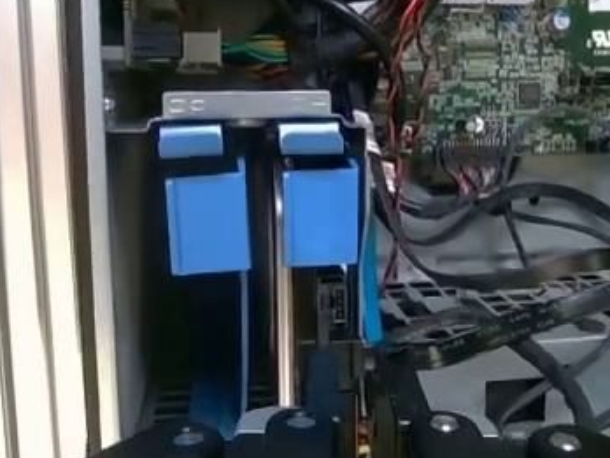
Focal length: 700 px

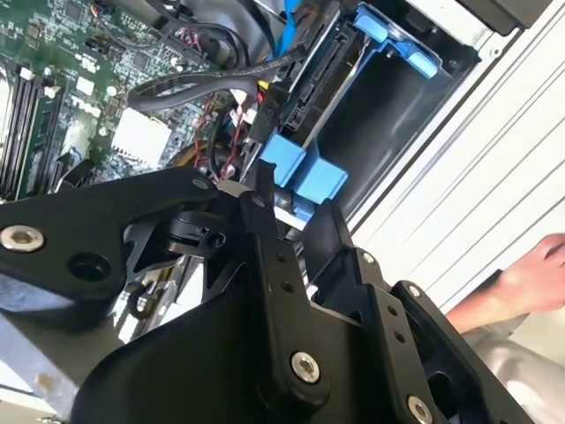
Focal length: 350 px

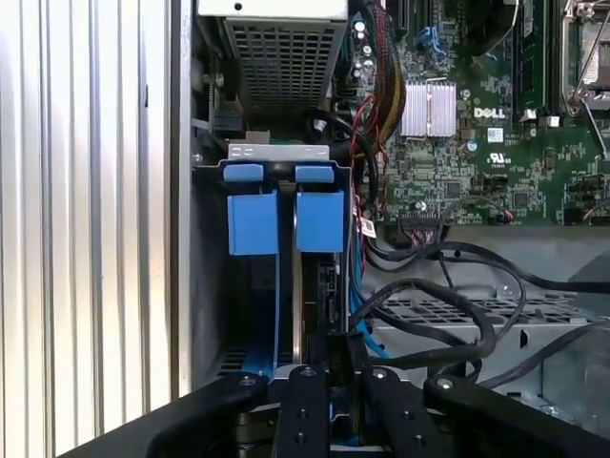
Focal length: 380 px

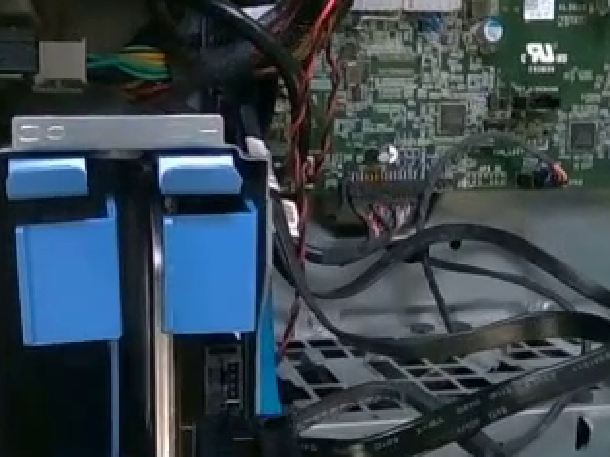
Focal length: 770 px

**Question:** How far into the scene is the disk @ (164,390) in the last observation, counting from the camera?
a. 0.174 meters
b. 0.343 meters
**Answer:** a. 0.174 meters

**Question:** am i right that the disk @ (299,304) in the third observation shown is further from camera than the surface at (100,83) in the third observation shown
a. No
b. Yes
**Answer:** a. No

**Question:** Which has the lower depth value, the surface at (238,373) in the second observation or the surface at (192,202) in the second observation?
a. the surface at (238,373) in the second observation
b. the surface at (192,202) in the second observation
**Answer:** a. the surface at (238,373) in the second observation

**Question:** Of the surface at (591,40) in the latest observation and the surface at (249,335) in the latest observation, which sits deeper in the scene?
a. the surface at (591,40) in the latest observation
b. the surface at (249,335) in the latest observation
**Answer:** a. the surface at (591,40) in the latest observation

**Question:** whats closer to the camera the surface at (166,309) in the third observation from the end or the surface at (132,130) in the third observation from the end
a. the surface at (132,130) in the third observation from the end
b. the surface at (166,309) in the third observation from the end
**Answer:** b. the surface at (166,309) in the third observation from the end

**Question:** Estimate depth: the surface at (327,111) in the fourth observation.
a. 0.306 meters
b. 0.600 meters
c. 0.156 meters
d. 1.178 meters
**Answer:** a. 0.306 meters

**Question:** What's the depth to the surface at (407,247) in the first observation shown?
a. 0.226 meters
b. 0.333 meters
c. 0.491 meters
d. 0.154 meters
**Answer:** b. 0.333 meters

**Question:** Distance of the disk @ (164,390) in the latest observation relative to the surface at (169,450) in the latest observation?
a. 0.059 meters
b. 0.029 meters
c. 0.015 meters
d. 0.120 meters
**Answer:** c. 0.015 meters

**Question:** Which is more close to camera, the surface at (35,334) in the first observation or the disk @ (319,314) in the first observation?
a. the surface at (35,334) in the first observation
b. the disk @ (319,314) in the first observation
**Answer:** b. the disk @ (319,314) in the first observation

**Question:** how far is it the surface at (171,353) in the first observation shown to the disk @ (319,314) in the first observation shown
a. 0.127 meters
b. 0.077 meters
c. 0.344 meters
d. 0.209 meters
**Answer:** a. 0.127 meters

